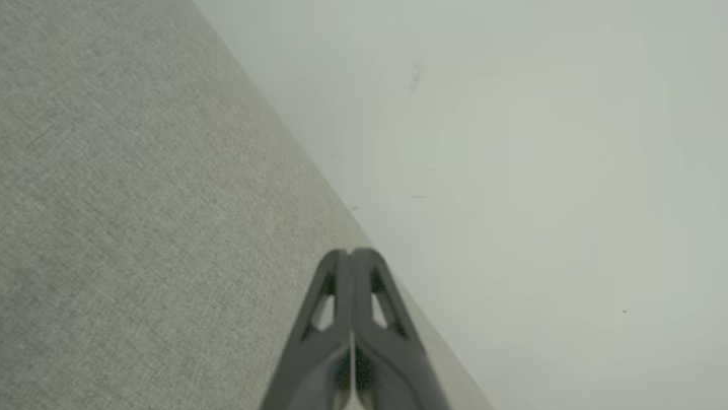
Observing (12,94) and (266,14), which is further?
(266,14)

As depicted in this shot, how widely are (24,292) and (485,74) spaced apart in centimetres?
51.2

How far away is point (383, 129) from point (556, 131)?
203 mm

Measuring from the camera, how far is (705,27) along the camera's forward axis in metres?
0.523

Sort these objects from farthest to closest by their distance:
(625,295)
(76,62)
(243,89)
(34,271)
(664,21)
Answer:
1. (625,295)
2. (664,21)
3. (243,89)
4. (76,62)
5. (34,271)

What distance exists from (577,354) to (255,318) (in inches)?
28.48

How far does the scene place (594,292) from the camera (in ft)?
2.397

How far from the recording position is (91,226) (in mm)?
168

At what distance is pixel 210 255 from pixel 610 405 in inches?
34.29

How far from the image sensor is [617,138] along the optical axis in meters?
0.599

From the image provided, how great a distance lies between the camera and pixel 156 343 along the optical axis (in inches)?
6.70

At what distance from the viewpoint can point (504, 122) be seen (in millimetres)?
593

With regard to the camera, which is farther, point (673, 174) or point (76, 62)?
point (673, 174)

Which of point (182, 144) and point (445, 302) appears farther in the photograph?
point (445, 302)

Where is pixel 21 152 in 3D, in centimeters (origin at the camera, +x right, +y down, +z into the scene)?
(-11.4, -1.7, 15.7)

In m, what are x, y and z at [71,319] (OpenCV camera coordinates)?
(-0.091, 0.035, 0.149)

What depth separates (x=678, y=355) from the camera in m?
0.786

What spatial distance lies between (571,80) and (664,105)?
0.113m

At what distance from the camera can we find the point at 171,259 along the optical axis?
7.58 inches

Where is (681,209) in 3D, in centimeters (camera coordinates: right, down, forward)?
(40.3, 0.6, 64.8)

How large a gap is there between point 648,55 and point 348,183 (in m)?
0.371

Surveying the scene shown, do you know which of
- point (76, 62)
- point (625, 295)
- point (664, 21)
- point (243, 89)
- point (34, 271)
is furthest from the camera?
point (625, 295)

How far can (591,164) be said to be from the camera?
24.36 inches
